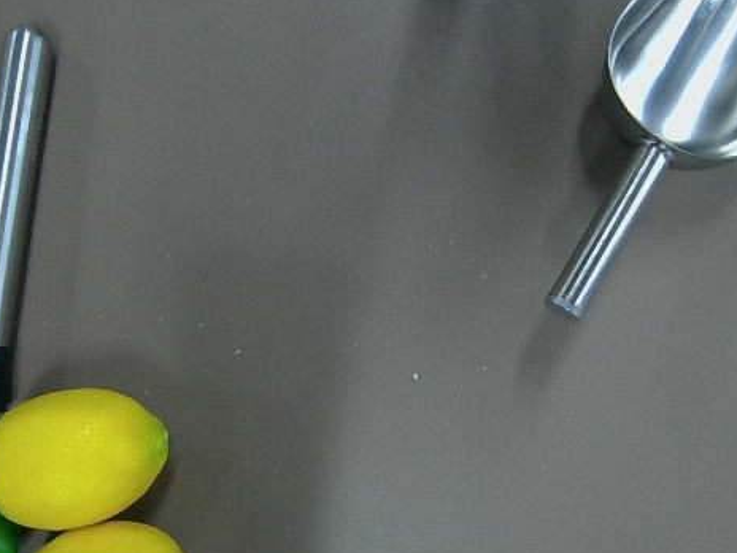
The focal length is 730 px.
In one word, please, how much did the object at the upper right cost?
Unknown
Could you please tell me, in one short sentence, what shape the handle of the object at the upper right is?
The handle is a straight, slender cylinder.
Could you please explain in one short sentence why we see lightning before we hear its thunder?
Light travels much faster than sound.
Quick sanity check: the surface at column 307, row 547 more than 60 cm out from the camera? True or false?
false
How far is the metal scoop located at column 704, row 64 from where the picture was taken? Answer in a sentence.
The metal scoop located at column 704, row 64 sits about 37.0 cm away.
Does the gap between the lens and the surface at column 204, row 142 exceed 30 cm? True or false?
true
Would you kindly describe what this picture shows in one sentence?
A shiny metal scoop, a metallic rod-like object, two yellow lemon-like fruits and a bit of something green lie around the edges of a grey surface dotted with small pale specks.
